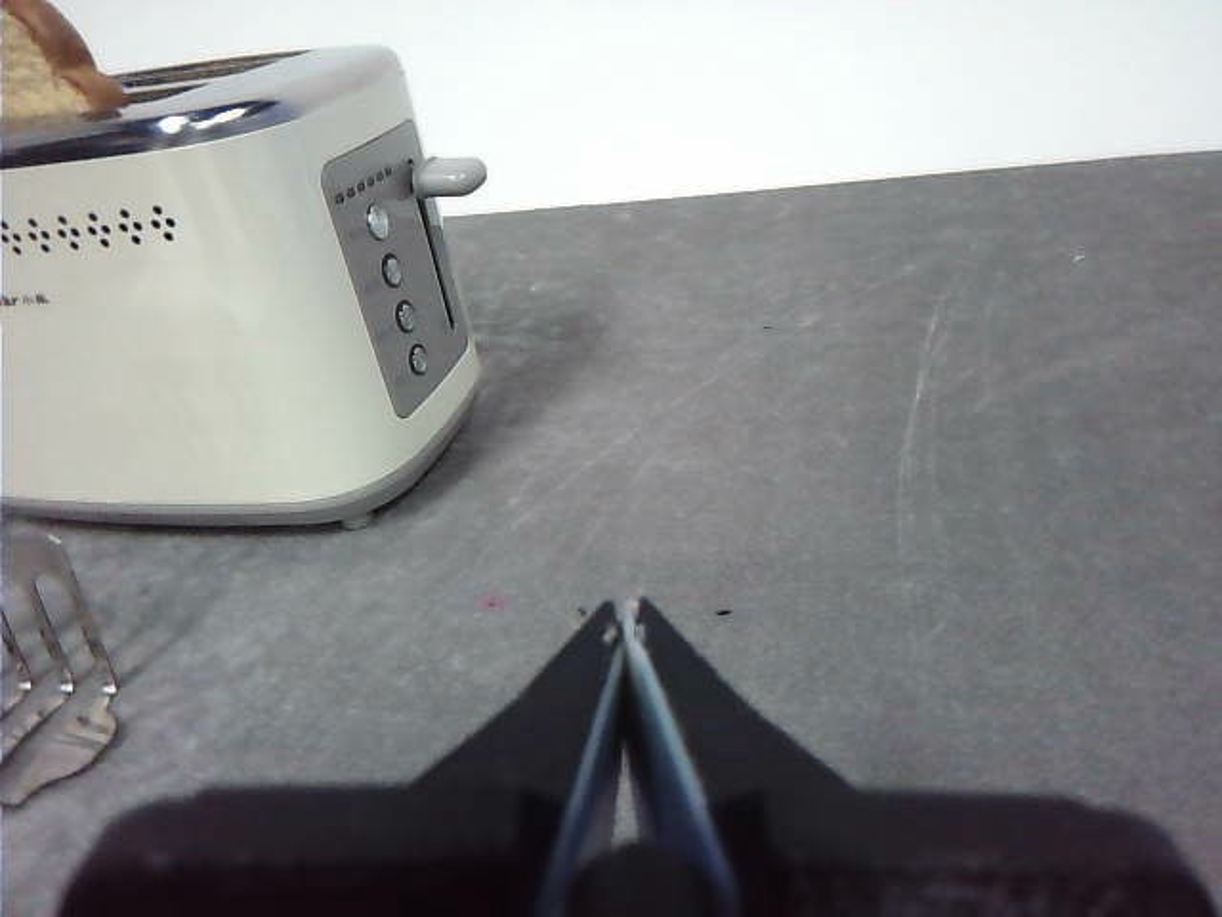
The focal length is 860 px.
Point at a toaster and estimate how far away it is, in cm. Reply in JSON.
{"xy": [239, 348], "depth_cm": 33.1}
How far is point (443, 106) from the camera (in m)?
0.758
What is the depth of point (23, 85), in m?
0.323
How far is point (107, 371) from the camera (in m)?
0.347
